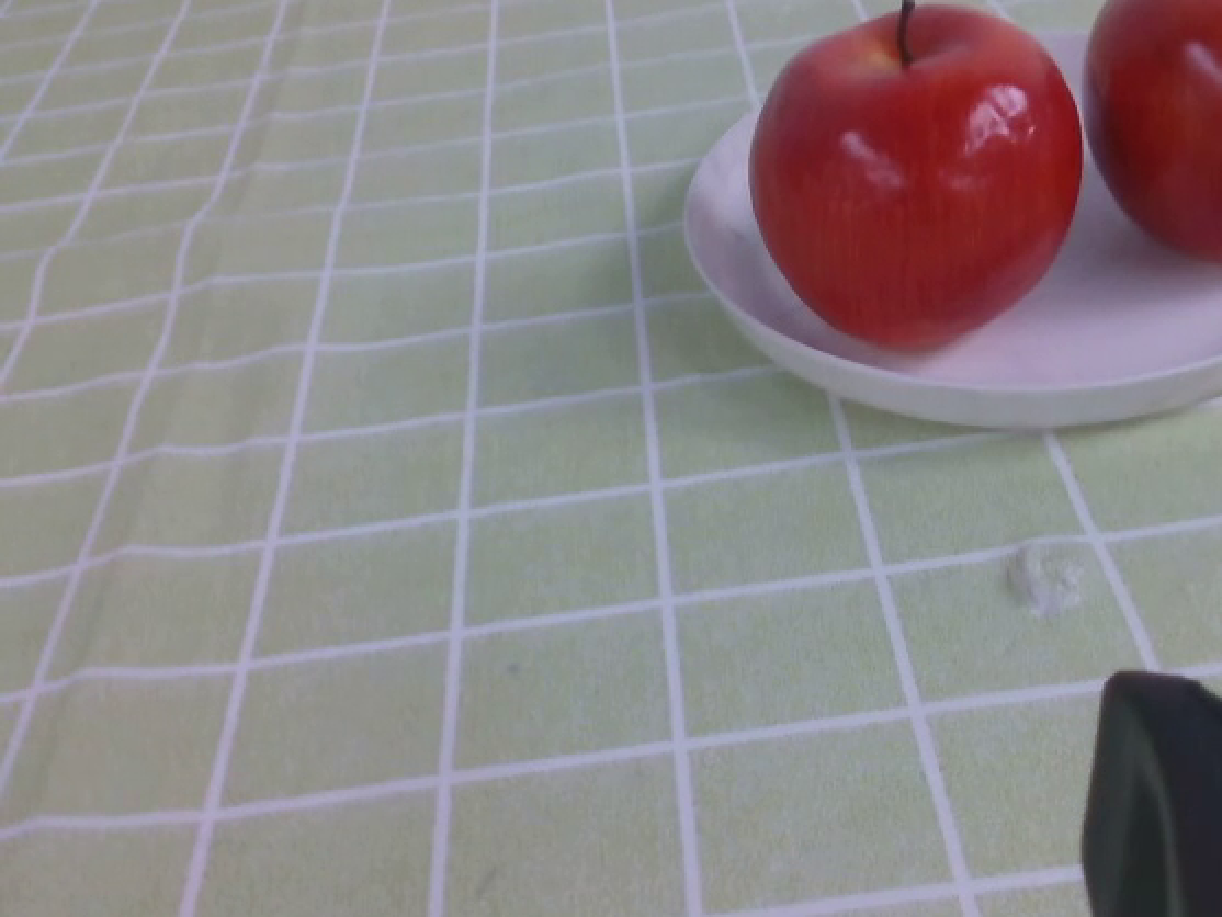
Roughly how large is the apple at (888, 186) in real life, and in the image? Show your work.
True size ≈ 8.0 cm
Opposite edges: (766, 248), (1070, 96)
Apparent size = √((1070 − 766)² + (248 − 96)²) = 340 px
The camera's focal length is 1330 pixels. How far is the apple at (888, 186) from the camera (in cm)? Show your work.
Depth = focal length × true size / apparent size = 1330 × 8.0 / 340 = 31.3 cm
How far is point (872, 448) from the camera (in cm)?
33.0
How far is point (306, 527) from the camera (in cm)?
33.4
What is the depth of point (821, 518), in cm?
31.4
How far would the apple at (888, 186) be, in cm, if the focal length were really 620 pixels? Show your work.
Depth = focal length × true size / apparent size = 620 × 8.0 / 340 = 14.6 cm
